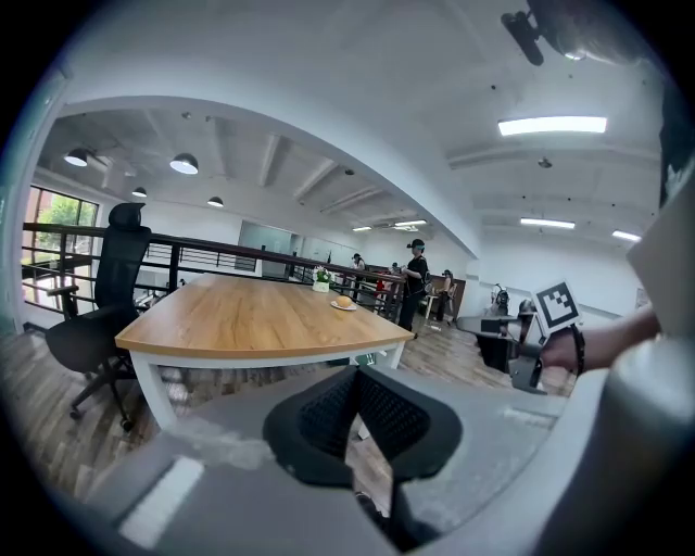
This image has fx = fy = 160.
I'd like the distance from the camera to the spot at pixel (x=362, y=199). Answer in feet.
16.0

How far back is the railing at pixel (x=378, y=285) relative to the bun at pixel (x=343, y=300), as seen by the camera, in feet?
6.0

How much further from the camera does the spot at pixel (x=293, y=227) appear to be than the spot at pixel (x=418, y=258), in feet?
12.9

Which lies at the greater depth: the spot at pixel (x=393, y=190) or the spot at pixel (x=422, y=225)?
spot at pixel (x=422, y=225)

